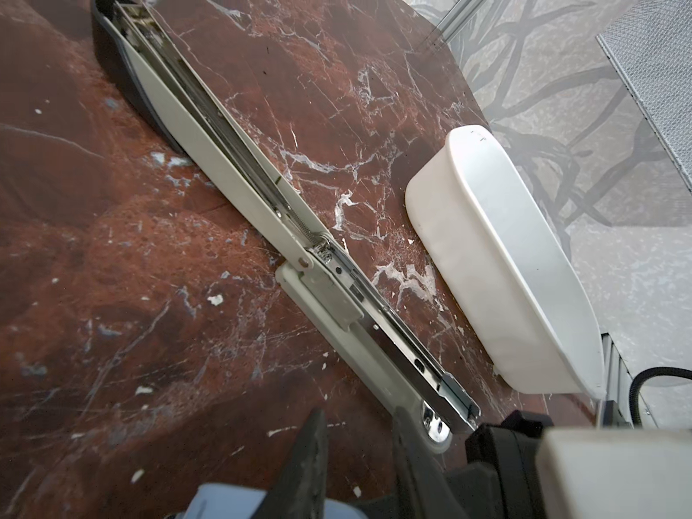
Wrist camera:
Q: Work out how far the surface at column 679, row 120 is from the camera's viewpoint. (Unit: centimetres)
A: 39
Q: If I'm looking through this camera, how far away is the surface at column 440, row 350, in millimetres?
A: 229
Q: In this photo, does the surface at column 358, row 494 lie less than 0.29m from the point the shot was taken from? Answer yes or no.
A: yes
